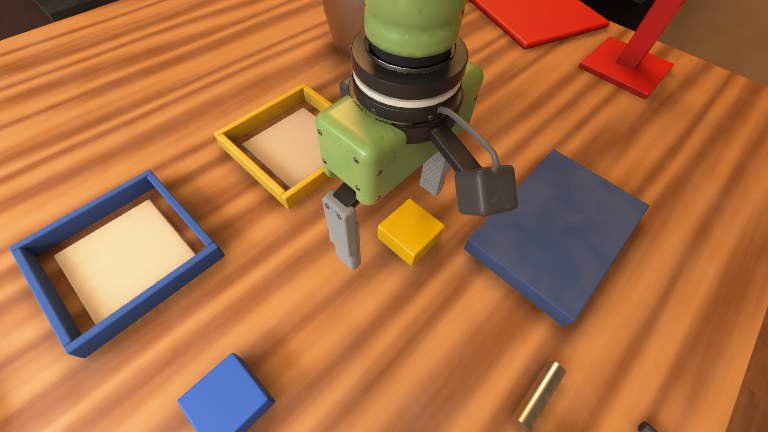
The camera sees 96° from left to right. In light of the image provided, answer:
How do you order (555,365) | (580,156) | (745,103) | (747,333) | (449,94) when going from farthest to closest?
(745,103) > (580,156) > (747,333) > (555,365) > (449,94)

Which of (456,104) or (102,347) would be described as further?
(102,347)

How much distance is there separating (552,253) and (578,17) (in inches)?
20.02

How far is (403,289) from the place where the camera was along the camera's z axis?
1.136 ft

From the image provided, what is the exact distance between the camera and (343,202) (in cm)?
23.3

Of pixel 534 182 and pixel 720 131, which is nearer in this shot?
pixel 534 182

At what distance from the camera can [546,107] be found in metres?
0.50

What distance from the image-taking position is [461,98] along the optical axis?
205 mm

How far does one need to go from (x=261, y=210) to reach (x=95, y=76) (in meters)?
0.36

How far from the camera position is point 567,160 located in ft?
1.37

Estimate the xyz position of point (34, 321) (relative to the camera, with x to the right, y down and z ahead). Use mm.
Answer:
(-319, 96, 317)

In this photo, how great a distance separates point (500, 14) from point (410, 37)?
569 millimetres

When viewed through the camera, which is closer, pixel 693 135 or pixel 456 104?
pixel 456 104

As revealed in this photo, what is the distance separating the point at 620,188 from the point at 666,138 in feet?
0.52

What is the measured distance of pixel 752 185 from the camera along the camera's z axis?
436mm

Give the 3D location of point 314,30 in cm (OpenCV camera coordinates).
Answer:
(-11.8, -31.4, 59.0)

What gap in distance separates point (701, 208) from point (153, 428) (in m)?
0.60

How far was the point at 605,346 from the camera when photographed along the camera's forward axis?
323mm

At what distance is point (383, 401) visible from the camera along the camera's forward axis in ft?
0.96

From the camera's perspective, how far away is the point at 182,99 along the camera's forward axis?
0.48 meters

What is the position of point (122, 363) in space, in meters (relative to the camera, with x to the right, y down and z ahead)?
(-0.226, 0.128, 0.301)

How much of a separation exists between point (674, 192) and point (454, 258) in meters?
0.30

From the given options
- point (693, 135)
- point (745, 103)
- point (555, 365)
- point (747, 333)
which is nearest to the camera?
point (555, 365)
